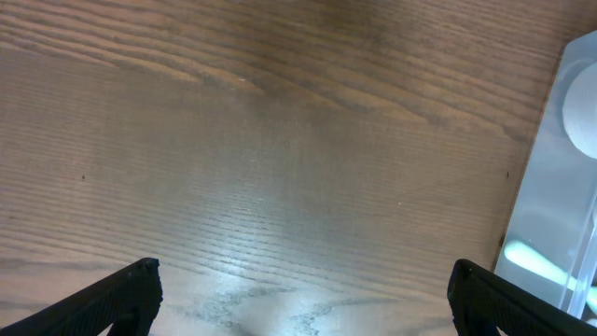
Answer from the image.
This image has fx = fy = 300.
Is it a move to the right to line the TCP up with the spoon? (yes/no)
Yes.
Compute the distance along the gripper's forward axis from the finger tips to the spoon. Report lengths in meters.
About 0.173 m.
